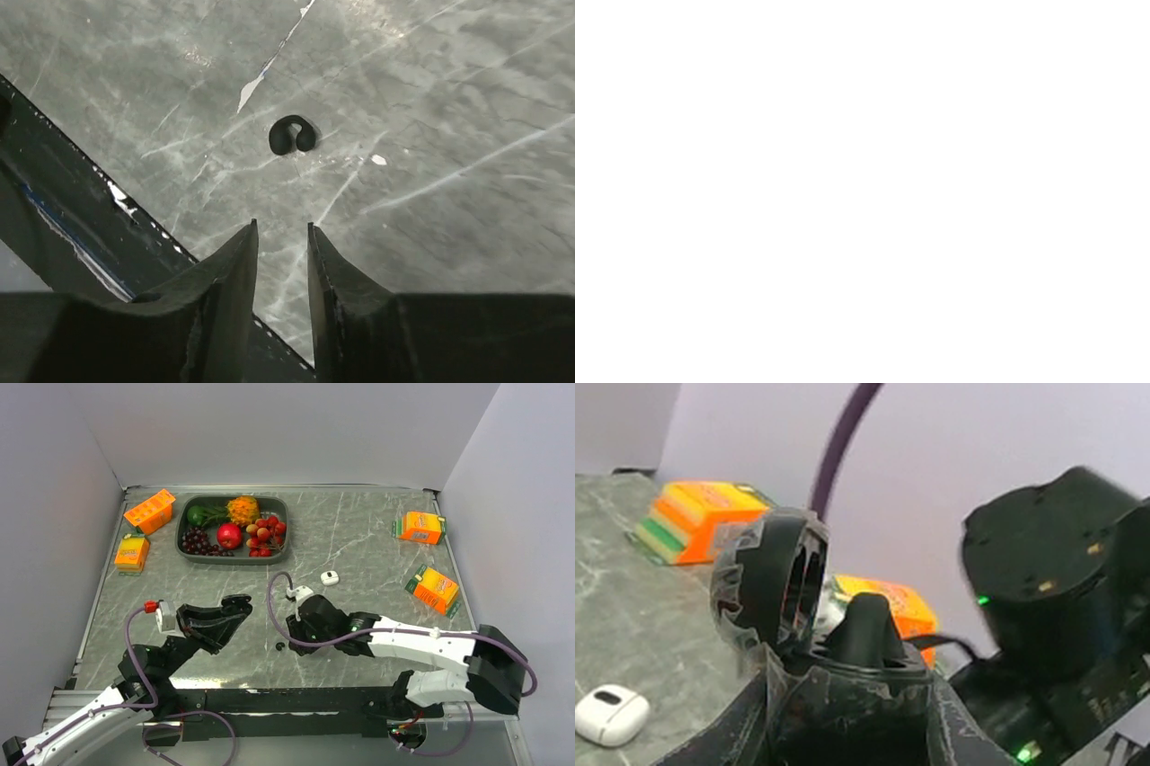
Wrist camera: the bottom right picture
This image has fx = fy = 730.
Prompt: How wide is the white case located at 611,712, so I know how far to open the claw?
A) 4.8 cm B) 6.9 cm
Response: A

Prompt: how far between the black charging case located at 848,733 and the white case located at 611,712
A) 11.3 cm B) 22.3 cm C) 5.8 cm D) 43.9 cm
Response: D

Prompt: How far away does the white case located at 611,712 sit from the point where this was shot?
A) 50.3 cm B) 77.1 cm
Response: A

